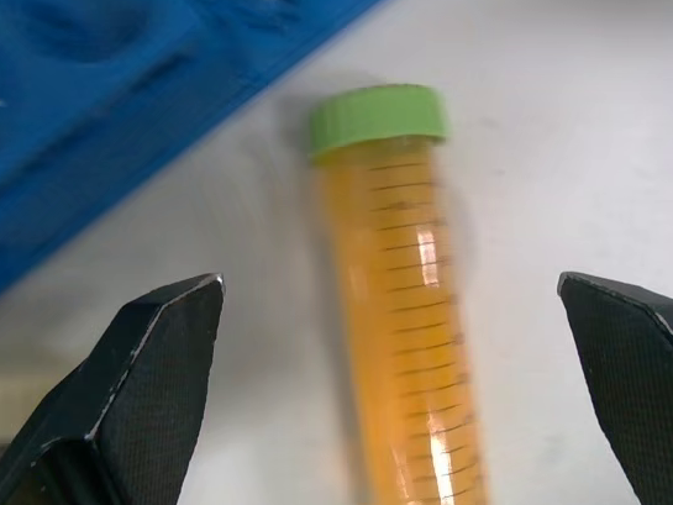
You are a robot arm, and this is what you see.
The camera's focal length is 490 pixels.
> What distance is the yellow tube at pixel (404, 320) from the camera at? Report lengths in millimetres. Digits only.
125
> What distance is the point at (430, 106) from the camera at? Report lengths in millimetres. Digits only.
128
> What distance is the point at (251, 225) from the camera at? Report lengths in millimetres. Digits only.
142
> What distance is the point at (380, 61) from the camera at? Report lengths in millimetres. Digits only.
145
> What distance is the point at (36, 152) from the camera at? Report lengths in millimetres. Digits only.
105
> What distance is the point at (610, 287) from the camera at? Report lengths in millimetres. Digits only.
84
